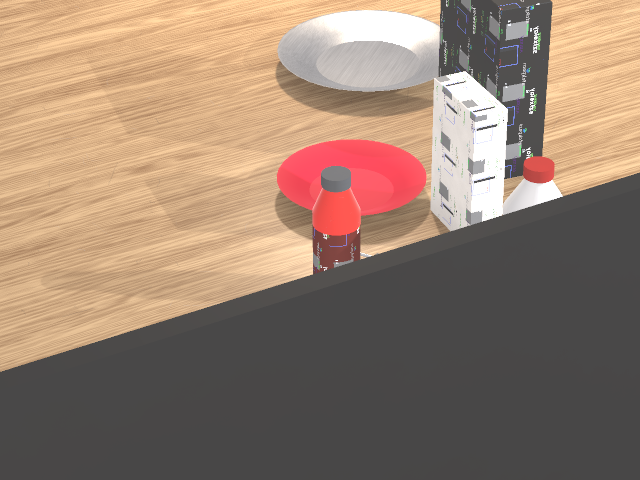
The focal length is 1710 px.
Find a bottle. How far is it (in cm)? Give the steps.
Location: (335, 221)
Edges: (312, 220), (360, 220)
Size in the image = 360 - 312 = 48 px
Real size: about 4.8 cm
Depth = focal length * real size / size in the image = 1710 * 4.8 / 48 = 171.0 cm
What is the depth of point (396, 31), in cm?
226.1
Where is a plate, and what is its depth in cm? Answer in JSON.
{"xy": [363, 50], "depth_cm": 223.1}
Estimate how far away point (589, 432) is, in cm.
150.0
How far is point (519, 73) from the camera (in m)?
1.89
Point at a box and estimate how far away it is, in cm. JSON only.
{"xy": [503, 63], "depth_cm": 187.5}
